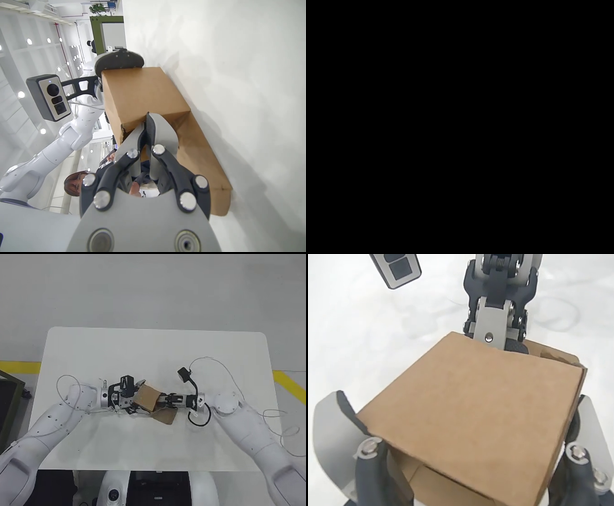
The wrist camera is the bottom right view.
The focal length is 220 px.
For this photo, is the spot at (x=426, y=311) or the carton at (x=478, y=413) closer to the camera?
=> carton at (x=478, y=413)
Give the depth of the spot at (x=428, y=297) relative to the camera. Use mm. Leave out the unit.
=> 295
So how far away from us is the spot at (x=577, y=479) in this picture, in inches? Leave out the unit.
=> 2.8
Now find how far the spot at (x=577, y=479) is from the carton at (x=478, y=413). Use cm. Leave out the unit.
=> 4.6
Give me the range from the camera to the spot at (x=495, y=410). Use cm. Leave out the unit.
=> 9.4
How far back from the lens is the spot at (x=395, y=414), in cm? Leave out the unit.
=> 9.6
